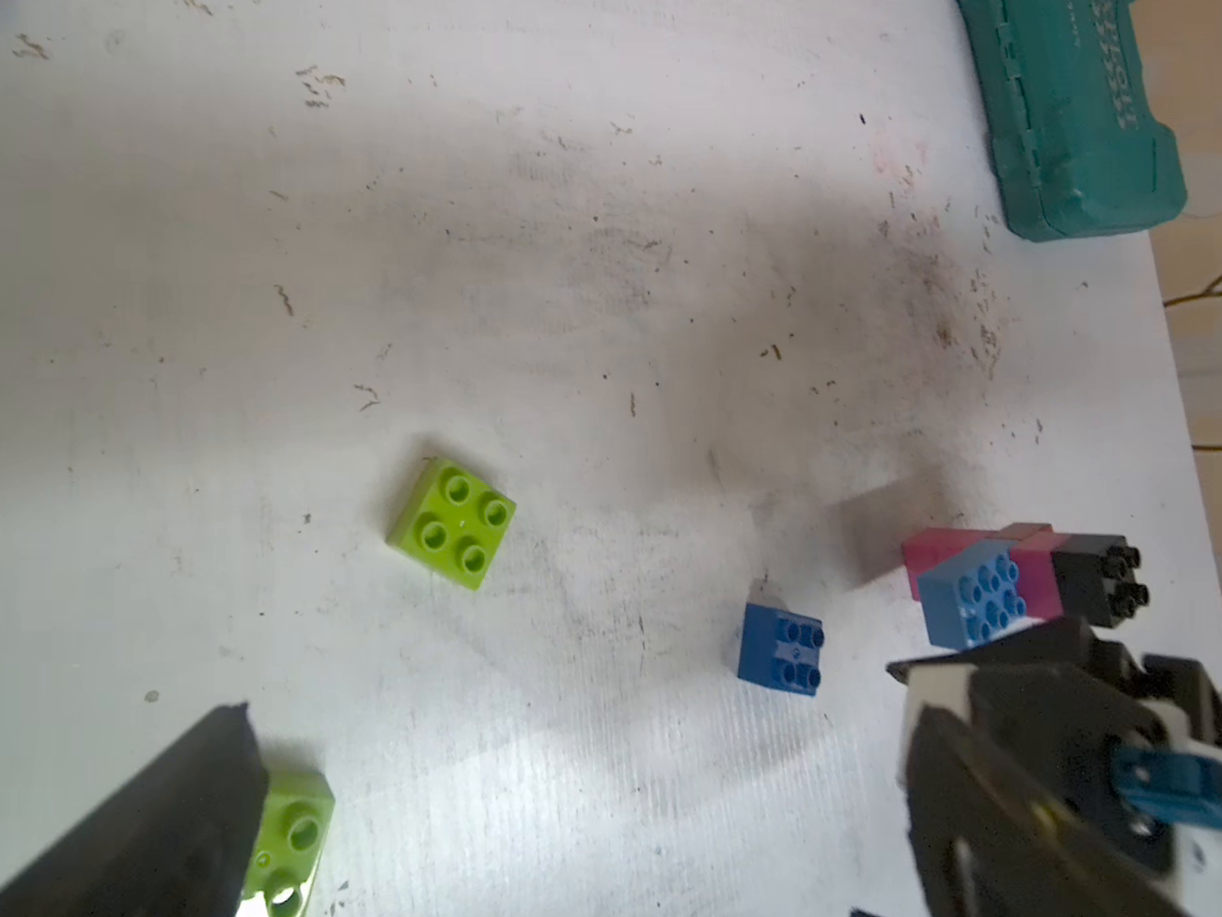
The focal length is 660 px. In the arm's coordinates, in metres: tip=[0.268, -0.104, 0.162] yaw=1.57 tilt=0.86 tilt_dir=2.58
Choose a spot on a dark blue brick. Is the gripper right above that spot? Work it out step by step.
Dark blue brick: at (779, 646)
Spot straight below the gripper: (348, 625)
Gap right in the image: about 0.180 m
Gap up in the image: about -0.019 m
Image right, in the arm's axes = (cos(yaw), sin(yaw)) = (cos(1.57), sin(1.57)) = (0.001, 1.000)
Image up, in the arm's axes = (-sin(yaw), cos(yaw)) = (-1.000, 0.001)
Move = gap right * image right + gap up * image up = 0.180 * (0.001, 1.000) + (-0.019) * (-1.000, 0.001) = (0.019, 0.180) m
Target = tip + move = (0.268, -0.104) + (0.019, 0.180) = (0.287, 0.076) m
Distance to move = sqrt(0.019^2 + 0.180^2) = 0.181 m
Lined up (within 0.02 m)? 0.181 >= 0.02, so no
